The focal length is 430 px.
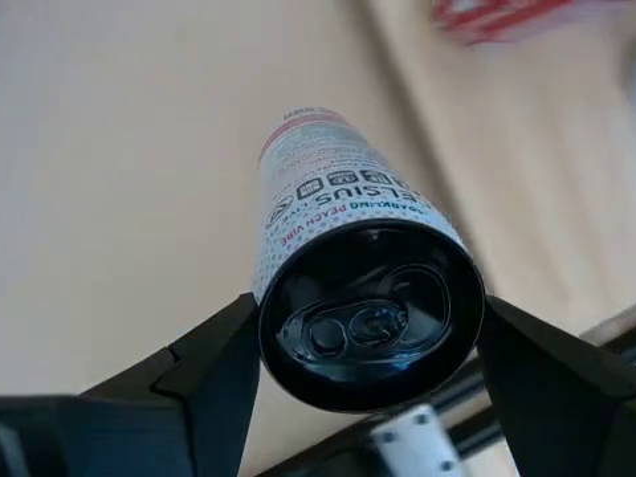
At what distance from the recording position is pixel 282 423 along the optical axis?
34.4 cm

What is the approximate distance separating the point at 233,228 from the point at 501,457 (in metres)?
0.296

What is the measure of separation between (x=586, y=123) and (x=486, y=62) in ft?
0.262

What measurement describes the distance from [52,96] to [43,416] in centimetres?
29.5

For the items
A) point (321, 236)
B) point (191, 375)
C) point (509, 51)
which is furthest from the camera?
point (509, 51)

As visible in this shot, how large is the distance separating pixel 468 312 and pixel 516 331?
0.014 metres

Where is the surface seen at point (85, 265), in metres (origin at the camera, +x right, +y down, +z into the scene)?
(-0.159, 0.019, 0.298)

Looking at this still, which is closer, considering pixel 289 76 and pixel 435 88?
pixel 435 88

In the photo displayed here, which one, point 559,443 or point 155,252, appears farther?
point 155,252

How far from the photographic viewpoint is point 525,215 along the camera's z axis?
0.912ft

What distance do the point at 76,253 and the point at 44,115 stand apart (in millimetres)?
91

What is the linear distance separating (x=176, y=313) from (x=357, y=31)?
0.233m

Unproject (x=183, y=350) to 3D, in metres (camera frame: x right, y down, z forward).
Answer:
(-0.023, 0.019, 0.074)

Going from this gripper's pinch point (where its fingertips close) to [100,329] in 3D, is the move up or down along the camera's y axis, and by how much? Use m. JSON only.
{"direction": "down", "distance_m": 0.046}

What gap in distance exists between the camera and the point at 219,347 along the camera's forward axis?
0.075 meters

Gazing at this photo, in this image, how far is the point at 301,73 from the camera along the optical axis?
28.6 cm

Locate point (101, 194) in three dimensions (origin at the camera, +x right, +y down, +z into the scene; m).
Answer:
(-0.144, -0.030, 0.289)

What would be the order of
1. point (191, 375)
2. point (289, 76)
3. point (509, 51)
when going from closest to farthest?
point (191, 375)
point (509, 51)
point (289, 76)

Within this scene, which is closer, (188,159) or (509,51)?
(509,51)

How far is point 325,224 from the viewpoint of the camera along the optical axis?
0.091 m

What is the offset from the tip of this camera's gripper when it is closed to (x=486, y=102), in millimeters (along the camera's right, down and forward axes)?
(89, -102, 150)

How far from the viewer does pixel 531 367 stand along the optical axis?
78 mm

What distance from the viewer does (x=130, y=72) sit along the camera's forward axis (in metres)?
0.274

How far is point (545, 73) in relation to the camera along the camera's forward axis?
0.849ft

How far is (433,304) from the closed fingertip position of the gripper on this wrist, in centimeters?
1.9

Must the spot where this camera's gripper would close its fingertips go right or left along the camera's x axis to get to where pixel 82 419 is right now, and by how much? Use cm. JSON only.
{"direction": "left", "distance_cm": 3.6}

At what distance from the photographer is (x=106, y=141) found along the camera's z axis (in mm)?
282
